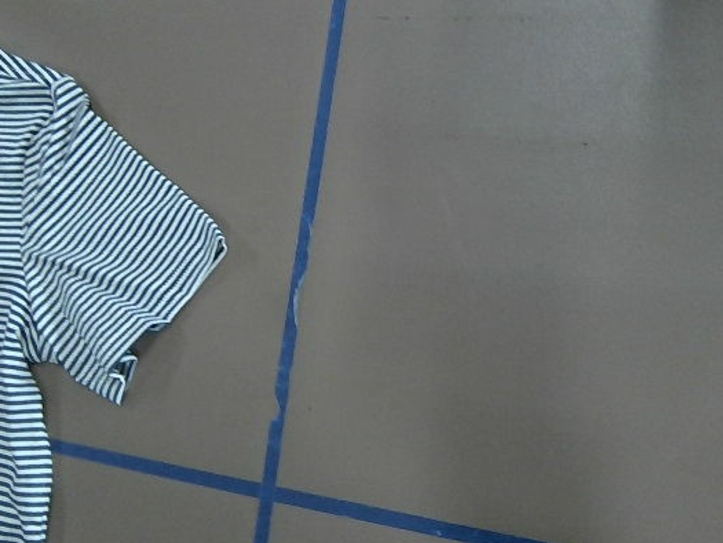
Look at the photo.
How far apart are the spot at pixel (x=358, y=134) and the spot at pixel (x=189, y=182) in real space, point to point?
around 12.9 cm
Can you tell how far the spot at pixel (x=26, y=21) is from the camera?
around 51.4 cm
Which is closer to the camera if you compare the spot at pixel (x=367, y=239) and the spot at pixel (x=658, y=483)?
the spot at pixel (x=658, y=483)
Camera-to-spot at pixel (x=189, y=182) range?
around 46.2 cm
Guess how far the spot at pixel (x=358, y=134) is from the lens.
around 42.9 cm
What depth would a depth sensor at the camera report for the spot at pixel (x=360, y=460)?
around 40.7 cm
